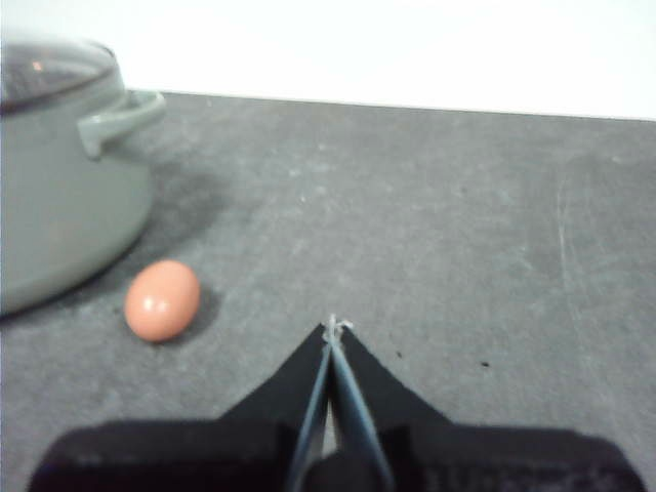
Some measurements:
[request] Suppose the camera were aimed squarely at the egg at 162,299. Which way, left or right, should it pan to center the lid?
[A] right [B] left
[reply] B
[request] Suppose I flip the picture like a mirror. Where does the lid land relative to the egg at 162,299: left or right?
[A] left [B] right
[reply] B
